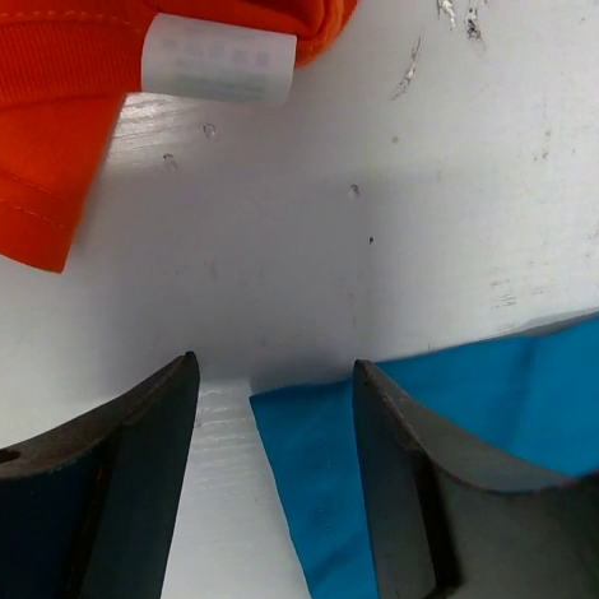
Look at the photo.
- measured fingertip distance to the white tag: 9.0 cm
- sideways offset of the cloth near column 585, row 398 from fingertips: 11.2 cm right
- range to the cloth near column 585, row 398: 17.9 cm
